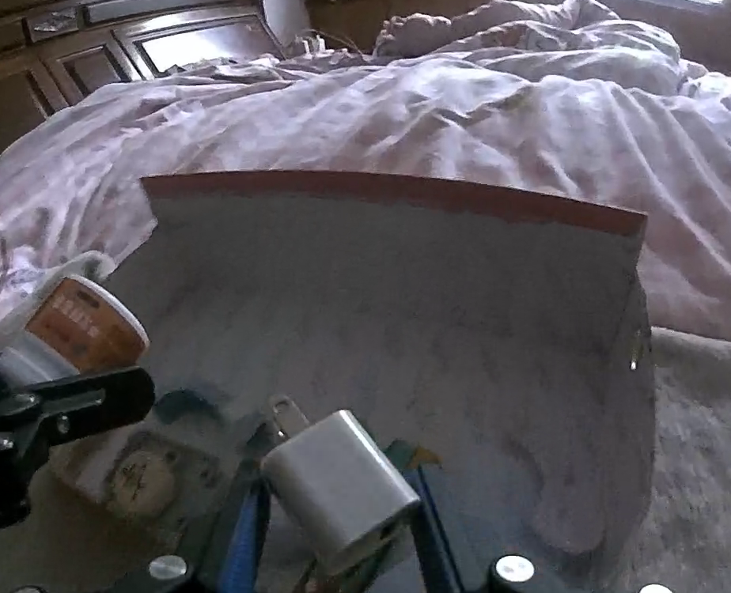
<question>Taking the spot at pixel column 113, row 477 as the reference, how far behind it is the spot at pixel column 373, row 58 in depth? (in cm)</question>
<answer>The depth of the spot at pixel column 373, row 58 minus the depth of the spot at pixel column 113, row 477 comes out to 87.2 cm.</answer>
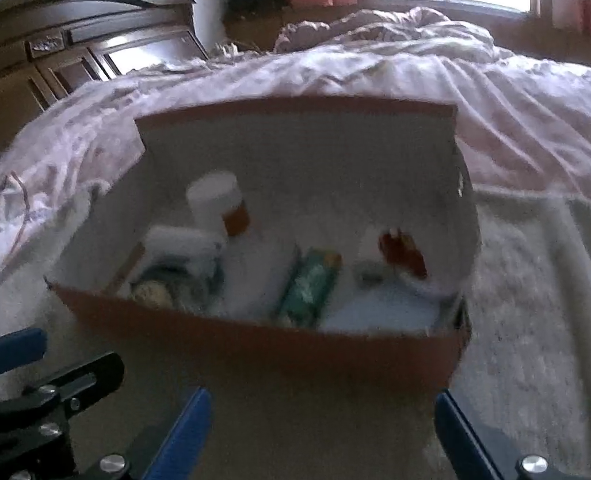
<question>Taking the spot at pixel column 216, row 148 as the reference, how far behind it is the spot at pixel column 48, row 200 in depth? (in cm)</question>
<answer>The depth of the spot at pixel column 48, row 200 minus the depth of the spot at pixel column 216, row 148 comes out to 18.6 cm.</answer>
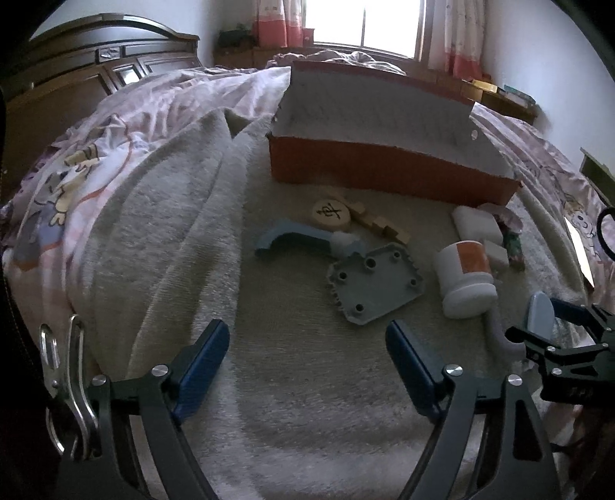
<question>Taking the spot at pixel column 456, row 325 as the reference, how far behind it is the spot at pixel column 210, row 85 in depth? (in cm)</question>
<answer>The depth of the spot at pixel column 210, row 85 minus the depth of the spot at pixel column 456, row 325 comes out to 35.0 cm.</answer>
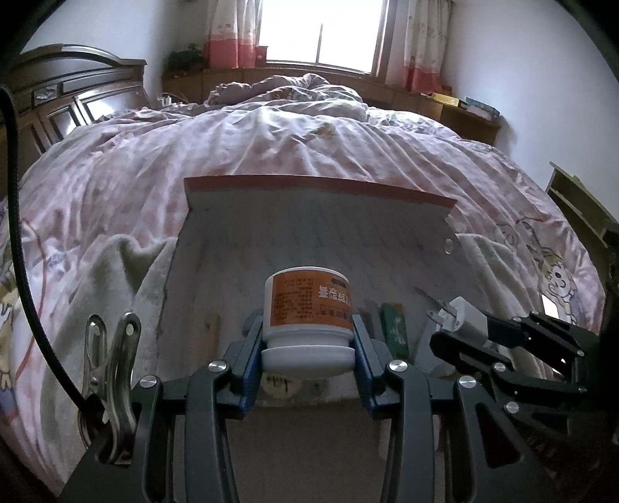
<question>Taking the spot at pixel column 306, row 231 as the reference, how far behind it is the spot at pixel column 306, row 127 in depth? (in cm)</question>
<answer>The depth of the spot at pixel column 306, row 127 minus the depth of the spot at pixel column 306, row 231 comes out to 21.1 cm.</answer>
